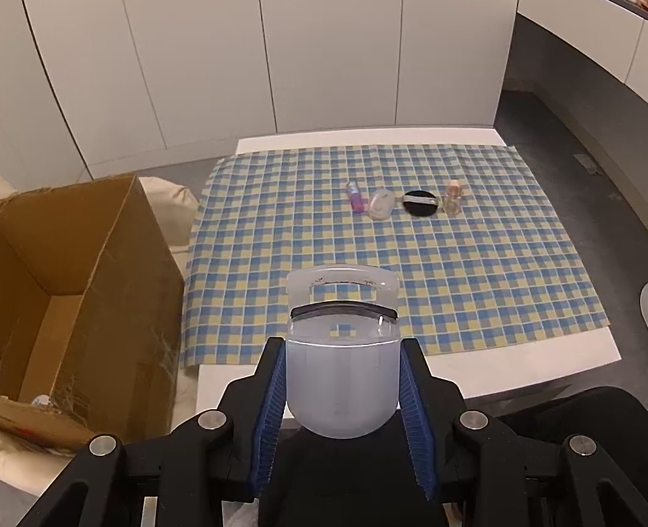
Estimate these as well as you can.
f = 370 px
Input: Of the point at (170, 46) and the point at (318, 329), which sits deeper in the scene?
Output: The point at (170, 46)
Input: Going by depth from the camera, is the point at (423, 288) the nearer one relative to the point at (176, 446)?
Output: No
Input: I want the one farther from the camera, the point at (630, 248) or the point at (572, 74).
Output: The point at (572, 74)
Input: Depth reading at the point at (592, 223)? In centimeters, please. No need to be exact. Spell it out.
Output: One hundred fourteen centimetres
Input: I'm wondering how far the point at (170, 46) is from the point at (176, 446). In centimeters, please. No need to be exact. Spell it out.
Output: One hundred thirty-eight centimetres
